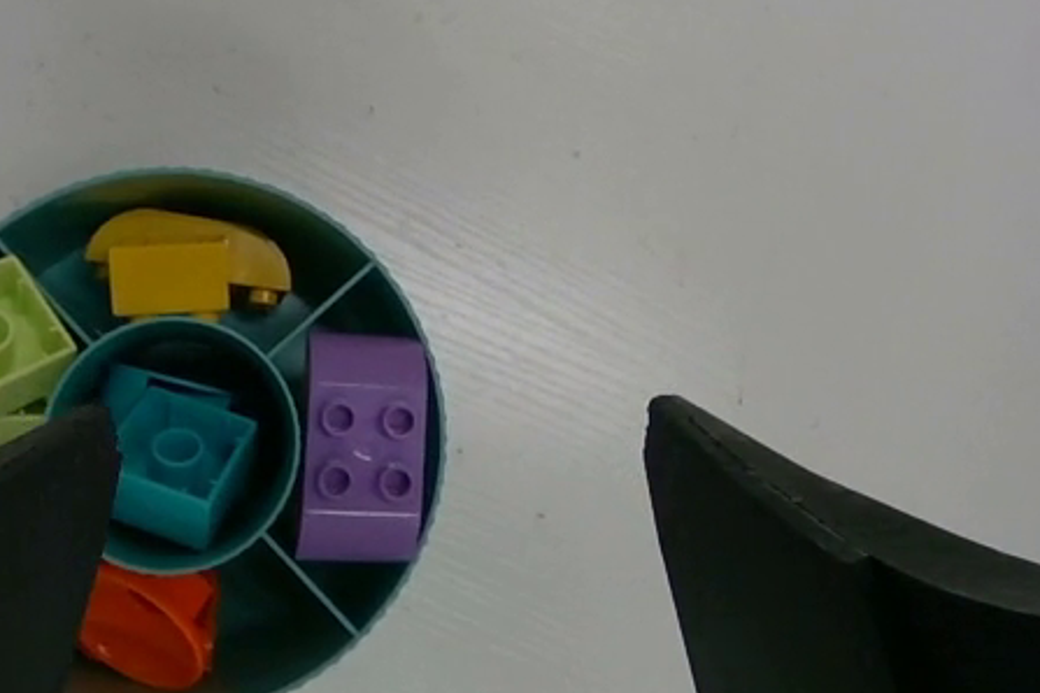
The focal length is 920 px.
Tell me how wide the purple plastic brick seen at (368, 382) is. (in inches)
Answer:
1.2 in.
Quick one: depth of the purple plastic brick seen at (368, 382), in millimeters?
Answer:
245 mm.
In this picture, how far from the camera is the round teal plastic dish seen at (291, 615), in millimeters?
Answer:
286 mm.
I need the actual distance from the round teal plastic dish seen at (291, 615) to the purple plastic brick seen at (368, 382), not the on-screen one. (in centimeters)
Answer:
9.0 cm.
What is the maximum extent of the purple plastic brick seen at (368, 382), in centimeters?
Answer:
6.1 cm.
